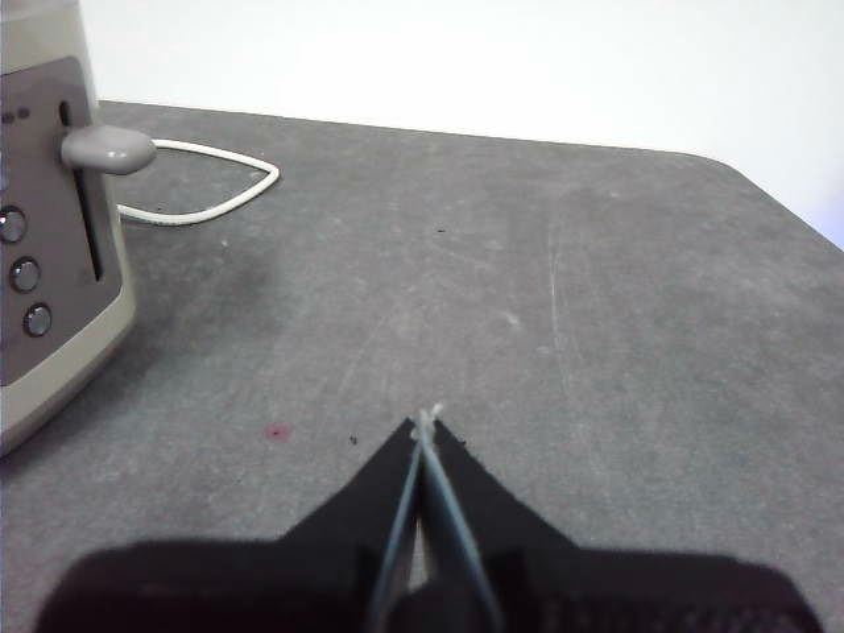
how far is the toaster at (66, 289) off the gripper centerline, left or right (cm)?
left: 15

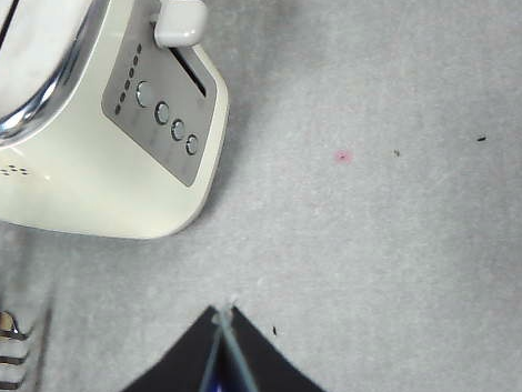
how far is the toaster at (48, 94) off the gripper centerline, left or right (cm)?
left: 8

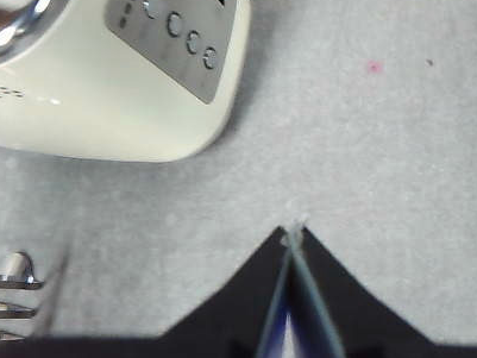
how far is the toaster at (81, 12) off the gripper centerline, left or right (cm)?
left: 9

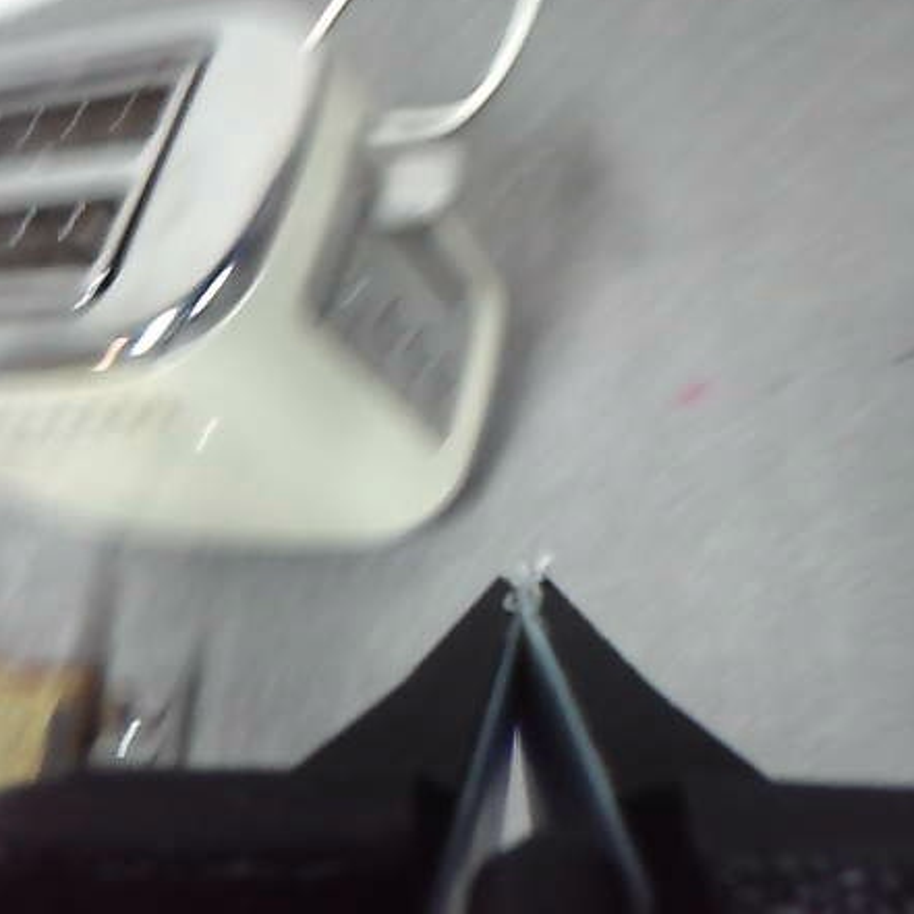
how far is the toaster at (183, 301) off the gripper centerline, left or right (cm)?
left: 10

